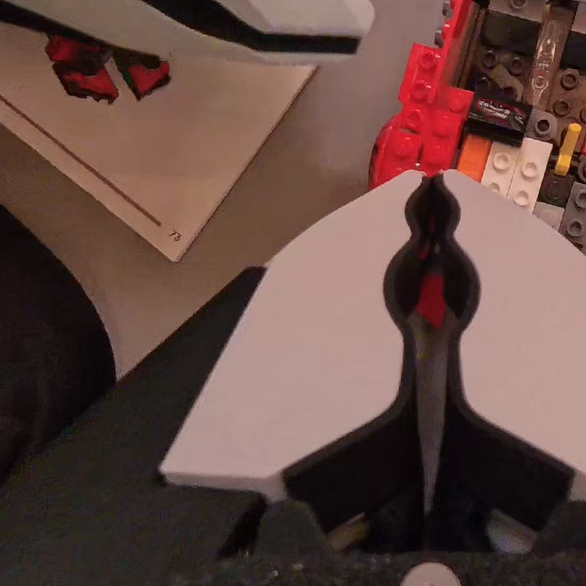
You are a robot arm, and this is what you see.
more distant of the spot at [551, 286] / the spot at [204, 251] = the spot at [204, 251]
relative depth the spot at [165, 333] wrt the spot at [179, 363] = 11.4 centimetres
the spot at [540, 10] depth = 13.2 centimetres
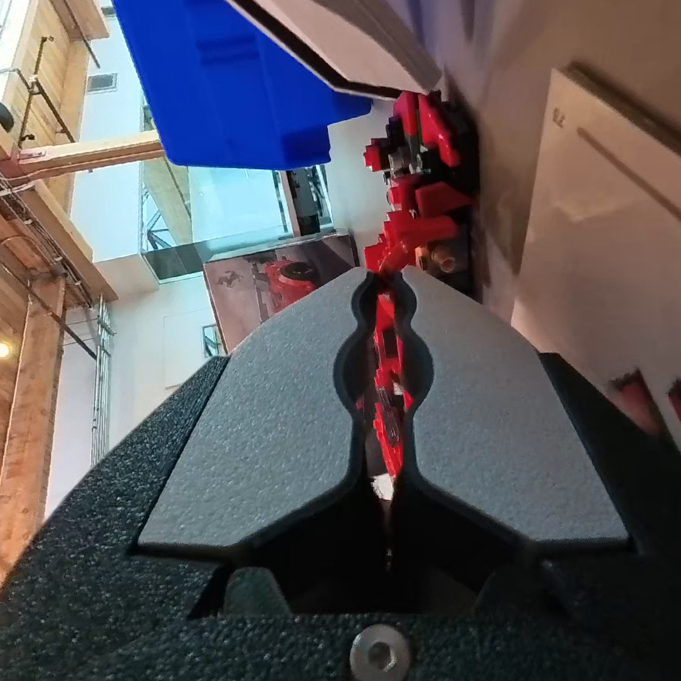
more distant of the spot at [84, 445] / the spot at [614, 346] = the spot at [84, 445]
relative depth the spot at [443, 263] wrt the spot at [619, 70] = 7.9 centimetres
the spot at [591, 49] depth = 7.3 centimetres
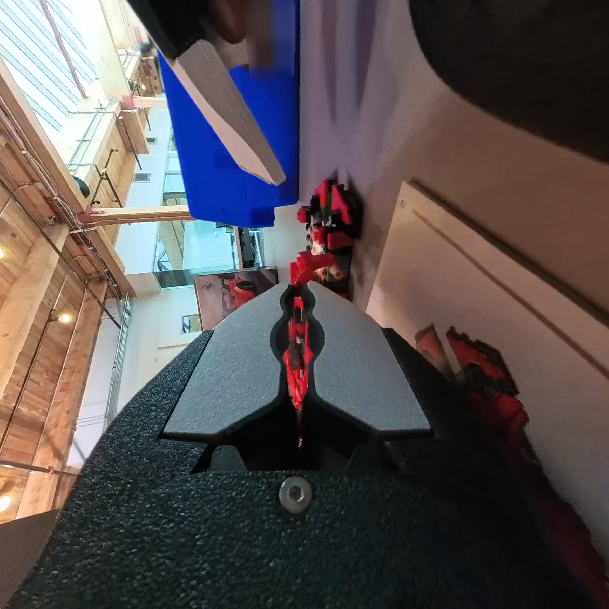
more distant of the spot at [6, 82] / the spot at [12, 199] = the spot at [12, 199]
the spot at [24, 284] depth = 332.0 centimetres
